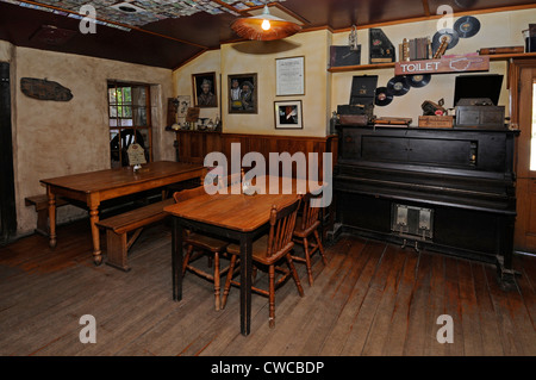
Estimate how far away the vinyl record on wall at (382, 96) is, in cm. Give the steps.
Edges: (383, 86), (383, 106)
True span: about 26.3 cm
Span in pixels = 106 - 86 = 20 px
Focal length: about 350 px
Depth = focal length * true span / span in pixels = 350 * 26.3 / 20 = 460.2 cm
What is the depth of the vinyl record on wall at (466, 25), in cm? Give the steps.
Edges: (453, 27), (480, 27)
True span: about 31.8 cm
Span in pixels = 480 - 453 = 27 px
Depth = focal length * true span / span in pixels = 350 * 31.8 / 27 = 412.2 cm
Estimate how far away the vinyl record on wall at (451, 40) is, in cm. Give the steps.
Edges: (431, 40), (459, 40)
True span: about 32.4 cm
Span in pixels = 459 - 431 = 28 px
Depth = focal length * true span / span in pixels = 350 * 32.4 / 28 = 405.0 cm
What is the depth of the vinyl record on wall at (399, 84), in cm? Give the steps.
Edges: (386, 86), (410, 86)
True span: about 30.7 cm
Span in pixels = 410 - 386 = 24 px
Depth = focal length * true span / span in pixels = 350 * 30.7 / 24 = 447.7 cm
